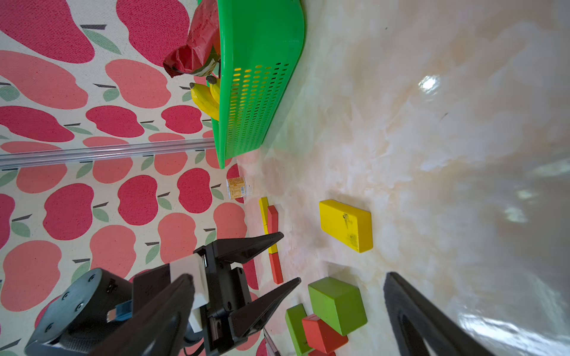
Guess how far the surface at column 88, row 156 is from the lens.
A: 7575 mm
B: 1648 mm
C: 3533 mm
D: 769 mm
D
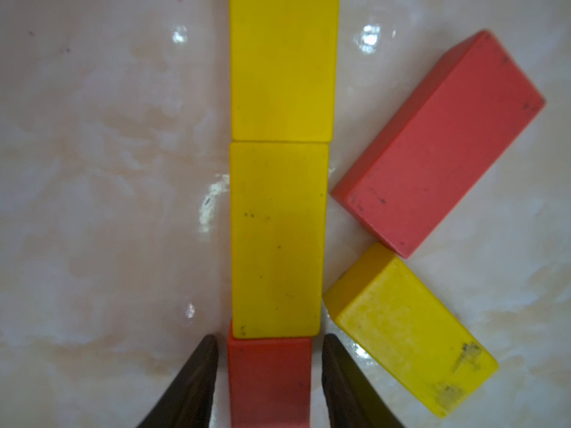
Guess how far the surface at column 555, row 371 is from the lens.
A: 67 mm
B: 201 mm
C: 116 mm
C
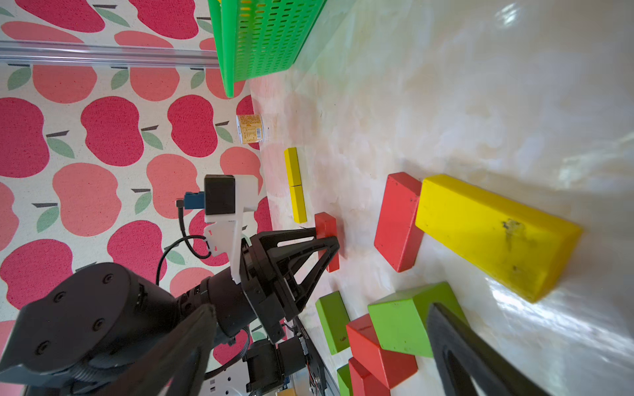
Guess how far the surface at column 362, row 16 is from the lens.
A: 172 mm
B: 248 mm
A
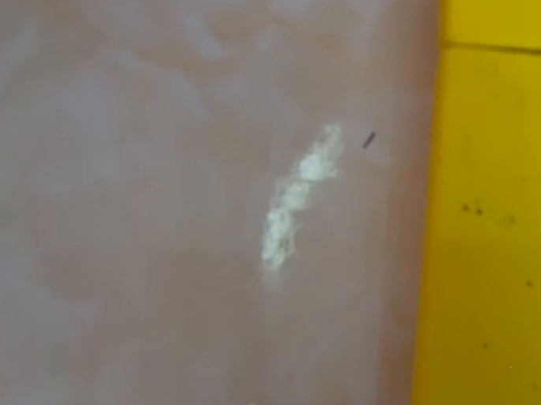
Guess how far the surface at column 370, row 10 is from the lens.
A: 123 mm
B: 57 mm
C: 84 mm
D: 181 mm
C
